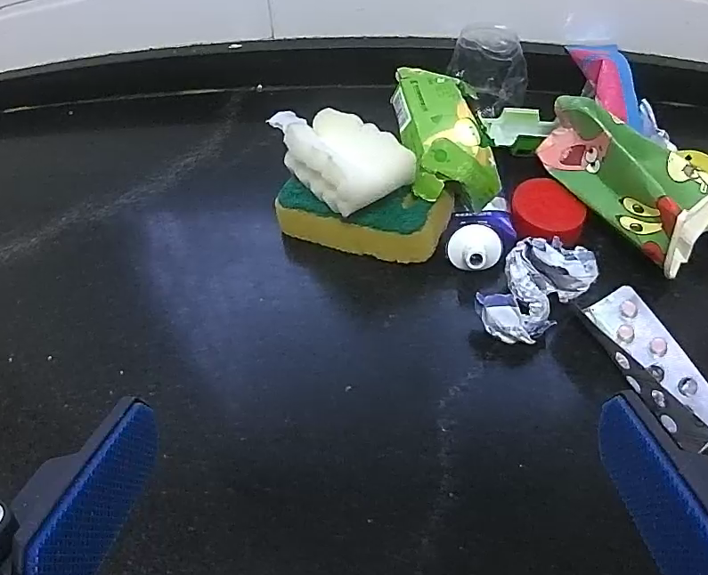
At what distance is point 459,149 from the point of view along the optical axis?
0.953 feet

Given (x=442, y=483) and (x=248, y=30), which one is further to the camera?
(x=248, y=30)

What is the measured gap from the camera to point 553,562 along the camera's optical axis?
21.3cm

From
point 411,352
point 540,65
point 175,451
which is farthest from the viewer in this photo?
point 540,65

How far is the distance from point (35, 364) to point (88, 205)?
5.39 inches

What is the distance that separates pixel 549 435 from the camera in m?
0.252

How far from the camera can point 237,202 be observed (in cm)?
36.3

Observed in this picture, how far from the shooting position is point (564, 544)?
21.8cm

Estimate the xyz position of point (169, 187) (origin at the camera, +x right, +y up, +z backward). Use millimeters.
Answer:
(-134, 71, -378)

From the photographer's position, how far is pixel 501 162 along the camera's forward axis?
37.6 centimetres

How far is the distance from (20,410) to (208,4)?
1.137ft

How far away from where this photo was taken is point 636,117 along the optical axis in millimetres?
347

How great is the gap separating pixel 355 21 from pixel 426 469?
351 millimetres

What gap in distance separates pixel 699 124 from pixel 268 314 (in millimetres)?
402

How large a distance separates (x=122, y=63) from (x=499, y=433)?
43.4 centimetres

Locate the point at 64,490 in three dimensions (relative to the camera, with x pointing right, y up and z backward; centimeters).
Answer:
(-4.9, -3.5, -7.9)

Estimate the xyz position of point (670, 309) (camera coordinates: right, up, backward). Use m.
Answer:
(0.189, -0.016, -0.291)

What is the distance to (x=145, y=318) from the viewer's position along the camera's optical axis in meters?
0.307

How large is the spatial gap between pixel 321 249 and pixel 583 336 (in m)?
0.163

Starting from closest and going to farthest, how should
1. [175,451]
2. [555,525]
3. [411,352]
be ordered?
[555,525] → [175,451] → [411,352]

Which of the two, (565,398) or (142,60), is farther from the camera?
(142,60)

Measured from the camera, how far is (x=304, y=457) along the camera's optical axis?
25.4 cm

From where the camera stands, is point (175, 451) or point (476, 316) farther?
point (476, 316)
